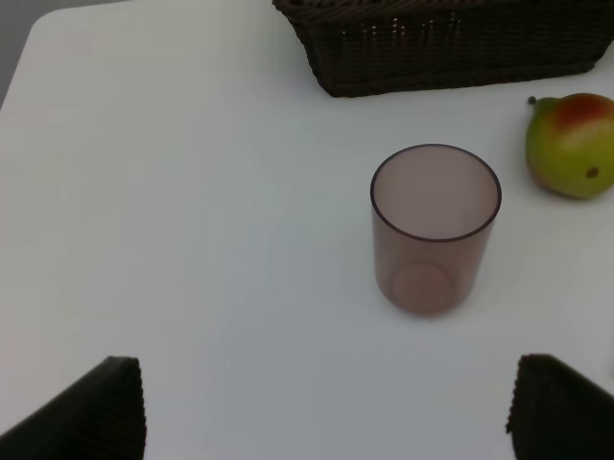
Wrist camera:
If you're looking at the green-red mango in the image and want to look at the translucent mauve cup next, which way do you shift your gaze, left or right?
=> left
Suppose the picture is mirrored left-to-right. Is the translucent mauve cup then to the right or left of the green-red mango?
=> right
